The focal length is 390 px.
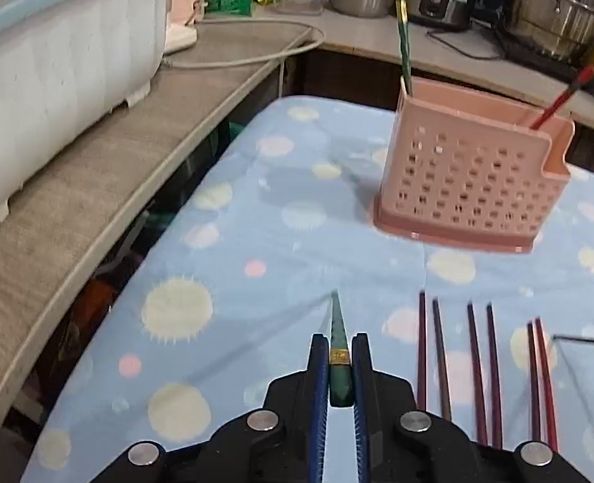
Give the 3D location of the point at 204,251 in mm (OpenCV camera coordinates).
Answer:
(-87, 9, 360)

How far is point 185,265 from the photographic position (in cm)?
34.7

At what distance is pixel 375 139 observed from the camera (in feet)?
1.680

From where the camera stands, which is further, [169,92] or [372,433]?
[169,92]

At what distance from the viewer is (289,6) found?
2.687ft

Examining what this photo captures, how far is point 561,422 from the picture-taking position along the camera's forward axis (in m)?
0.243

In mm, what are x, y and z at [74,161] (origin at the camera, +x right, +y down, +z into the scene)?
(-230, -80, 347)

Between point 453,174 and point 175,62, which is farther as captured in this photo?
point 175,62

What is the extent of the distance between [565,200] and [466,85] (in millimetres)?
385

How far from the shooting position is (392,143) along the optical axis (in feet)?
1.137

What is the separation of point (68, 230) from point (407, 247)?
0.313 m

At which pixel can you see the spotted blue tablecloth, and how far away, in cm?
[244, 276], 34.3 cm

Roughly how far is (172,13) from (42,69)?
16.54 inches

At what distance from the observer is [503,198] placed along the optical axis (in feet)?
1.088

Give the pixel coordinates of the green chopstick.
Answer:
(339,339)

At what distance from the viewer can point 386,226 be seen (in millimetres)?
390

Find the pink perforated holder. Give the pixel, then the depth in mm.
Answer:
[466, 187], 333 mm

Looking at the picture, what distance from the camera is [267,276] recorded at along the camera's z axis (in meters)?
0.343

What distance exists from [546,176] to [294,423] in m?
0.337
